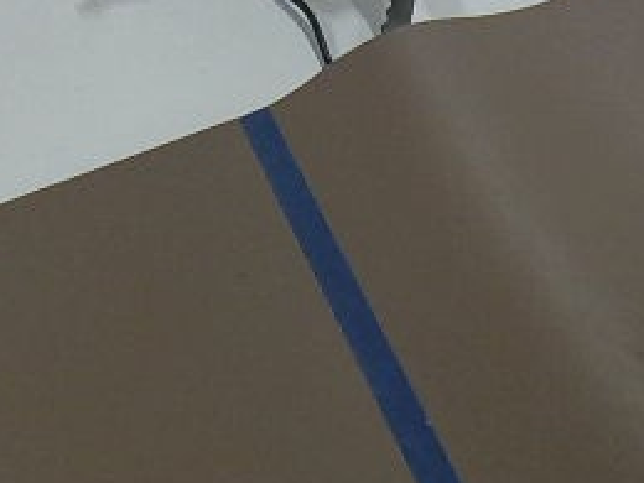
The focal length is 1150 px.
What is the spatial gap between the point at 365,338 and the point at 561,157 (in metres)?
0.084

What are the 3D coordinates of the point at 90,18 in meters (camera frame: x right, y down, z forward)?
(-0.110, -0.105, 0.572)

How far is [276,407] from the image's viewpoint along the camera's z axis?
1.004 feet

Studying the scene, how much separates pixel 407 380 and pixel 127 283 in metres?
0.089

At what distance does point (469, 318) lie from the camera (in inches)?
12.38

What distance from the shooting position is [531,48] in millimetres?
374

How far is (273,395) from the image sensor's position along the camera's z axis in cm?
30.9

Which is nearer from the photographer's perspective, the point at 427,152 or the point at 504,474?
the point at 504,474

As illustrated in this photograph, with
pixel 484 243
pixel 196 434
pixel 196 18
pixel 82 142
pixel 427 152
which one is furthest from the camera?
pixel 196 18

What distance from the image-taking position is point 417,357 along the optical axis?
30.9cm

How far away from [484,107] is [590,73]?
3.6 centimetres

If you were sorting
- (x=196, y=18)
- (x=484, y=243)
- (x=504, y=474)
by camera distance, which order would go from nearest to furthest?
(x=504, y=474)
(x=484, y=243)
(x=196, y=18)

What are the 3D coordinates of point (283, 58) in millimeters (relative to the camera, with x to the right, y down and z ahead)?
(-17, -82, 539)

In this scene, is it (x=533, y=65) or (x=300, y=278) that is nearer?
(x=300, y=278)

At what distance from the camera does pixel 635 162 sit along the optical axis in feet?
1.117

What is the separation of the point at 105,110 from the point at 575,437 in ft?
1.025

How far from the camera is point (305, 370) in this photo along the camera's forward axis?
1.022ft

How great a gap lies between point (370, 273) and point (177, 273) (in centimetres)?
5.7

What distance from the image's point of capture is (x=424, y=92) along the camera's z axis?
36.4 cm

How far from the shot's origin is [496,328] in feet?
1.020

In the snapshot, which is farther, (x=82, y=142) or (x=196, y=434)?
(x=82, y=142)

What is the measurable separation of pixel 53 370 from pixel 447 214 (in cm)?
12.0

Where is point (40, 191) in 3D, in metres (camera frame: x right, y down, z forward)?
(-0.087, -0.015, 0.365)
